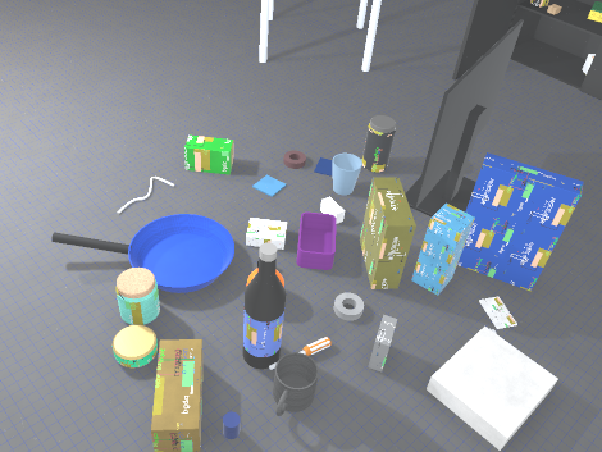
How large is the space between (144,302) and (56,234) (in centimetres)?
29.0

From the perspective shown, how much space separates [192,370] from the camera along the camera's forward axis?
41.66 inches

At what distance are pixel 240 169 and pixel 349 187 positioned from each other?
31.4 cm

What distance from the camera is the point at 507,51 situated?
1.517 m

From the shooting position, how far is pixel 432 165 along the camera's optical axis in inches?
53.13

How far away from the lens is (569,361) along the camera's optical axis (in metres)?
1.248

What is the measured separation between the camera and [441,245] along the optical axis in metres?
1.272

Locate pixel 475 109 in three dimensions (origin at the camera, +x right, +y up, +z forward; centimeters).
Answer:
(43.2, 28.8, 144.9)

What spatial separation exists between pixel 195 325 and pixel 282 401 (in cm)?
28.6

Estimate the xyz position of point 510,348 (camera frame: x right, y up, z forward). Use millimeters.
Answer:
(428, -251, 1199)

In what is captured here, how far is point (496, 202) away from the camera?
4.221 feet

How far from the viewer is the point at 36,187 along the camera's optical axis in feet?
4.976

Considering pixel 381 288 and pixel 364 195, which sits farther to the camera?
pixel 364 195

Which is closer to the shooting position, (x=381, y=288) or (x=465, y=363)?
(x=465, y=363)

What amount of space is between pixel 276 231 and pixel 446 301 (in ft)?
1.425

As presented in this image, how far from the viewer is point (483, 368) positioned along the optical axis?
1.158 metres

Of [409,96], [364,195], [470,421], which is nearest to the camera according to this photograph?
[470,421]
